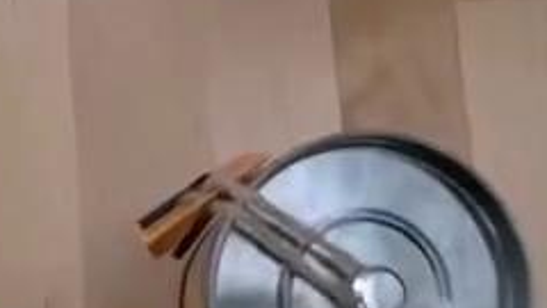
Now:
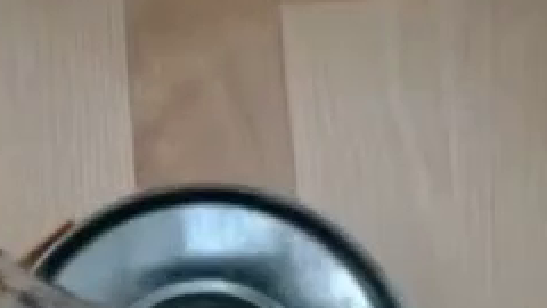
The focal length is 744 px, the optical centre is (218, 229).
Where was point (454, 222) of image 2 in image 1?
out of view
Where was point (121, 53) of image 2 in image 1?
[327, 37]
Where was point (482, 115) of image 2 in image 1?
out of view
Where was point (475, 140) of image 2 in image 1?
out of view
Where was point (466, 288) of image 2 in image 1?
out of view
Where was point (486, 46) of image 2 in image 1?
out of view
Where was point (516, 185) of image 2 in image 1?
out of view
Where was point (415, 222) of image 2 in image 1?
out of view
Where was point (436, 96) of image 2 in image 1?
out of view
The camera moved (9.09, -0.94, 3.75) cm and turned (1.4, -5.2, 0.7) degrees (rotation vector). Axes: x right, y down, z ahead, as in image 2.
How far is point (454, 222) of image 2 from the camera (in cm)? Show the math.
In image 1: out of view, so can't triangulate
Depth by eye ≈ 21.8 cm
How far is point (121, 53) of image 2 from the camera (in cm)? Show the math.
In image 1: (327, 37)
Lens distortion: small
Corrected for the turn = (327, 37) rotated by (-1.4, 5.2, -0.7) degrees = (394, 51)
Parallax in x = 394 − 121 = 273 px
Pixels from centre = 394 − 218 = 176 px
Depth = (focal length × move right − pixels from centre × move ahead) / parallax = (744 × 9.09 − 176 × 3.75) / 273 = (6762.96 − 660) / 273 = 6102.96 / 273 = 22.4 cm
